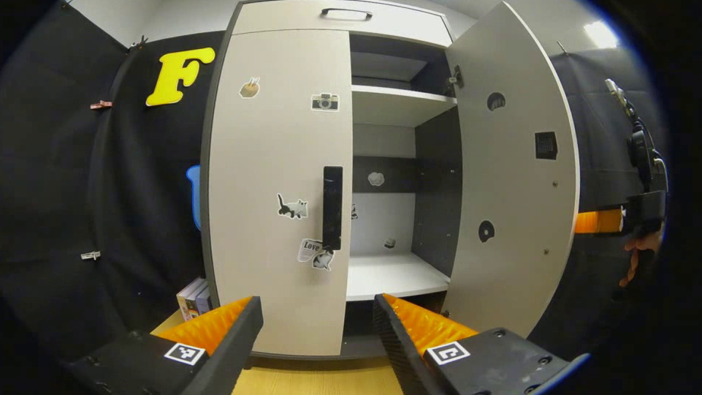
Of the shelves near (395, 278) and the black bar handle near (332, 207), the one nearer the lens is the black bar handle.
The estimated depth of the light grey shoe cabinet near (288, 18) from the camera is 347 mm.
Relative to the camera, the spot at pixel (441, 257) sits at a depth of 561 mm.
The camera depth at the spot at pixel (342, 221) is 390 mm.
